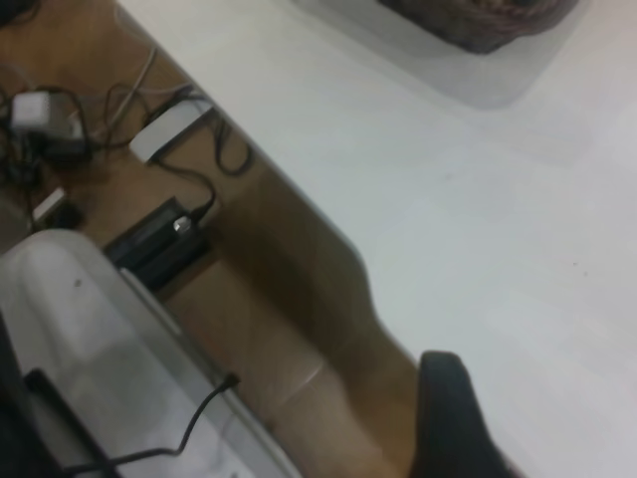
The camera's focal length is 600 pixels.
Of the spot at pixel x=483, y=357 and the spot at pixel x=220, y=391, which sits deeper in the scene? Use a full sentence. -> As for the spot at pixel x=483, y=357 and the spot at pixel x=220, y=391, the farther away is the spot at pixel x=220, y=391.
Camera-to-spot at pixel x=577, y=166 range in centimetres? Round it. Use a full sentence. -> In camera coordinates, the spot at pixel x=577, y=166 has a depth of 44 cm.
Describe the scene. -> A white tabletop fills much of the view, with part of a dark brown object near its top edge. Below it is a brown floor with cables, a black box-shaped device and some white ones. A pale, rounded surface with a black cable over it is at the lower left, and a dark gripper finger shows at the bottom.
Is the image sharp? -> No, it's somewhat blurry.
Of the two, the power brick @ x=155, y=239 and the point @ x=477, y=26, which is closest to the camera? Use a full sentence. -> From the camera's viewpoint, the closer of the power brick @ x=155, y=239 and the point @ x=477, y=26 is the point @ x=477, y=26.
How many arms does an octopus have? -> Eight
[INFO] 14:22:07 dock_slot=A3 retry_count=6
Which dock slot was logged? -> A3
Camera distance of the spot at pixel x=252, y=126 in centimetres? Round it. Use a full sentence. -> The depth of the spot at pixel x=252, y=126 is 45 cm.
